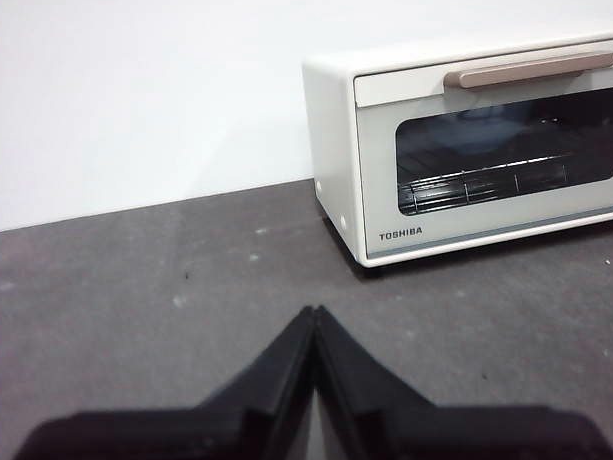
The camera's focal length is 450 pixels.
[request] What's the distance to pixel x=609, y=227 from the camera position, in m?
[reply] 0.487 m
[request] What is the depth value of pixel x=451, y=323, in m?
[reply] 0.373 m
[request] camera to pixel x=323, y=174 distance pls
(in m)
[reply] 0.522 m
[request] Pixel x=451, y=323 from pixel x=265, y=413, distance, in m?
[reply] 0.332 m
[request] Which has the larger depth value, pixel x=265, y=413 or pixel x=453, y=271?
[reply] pixel x=453, y=271
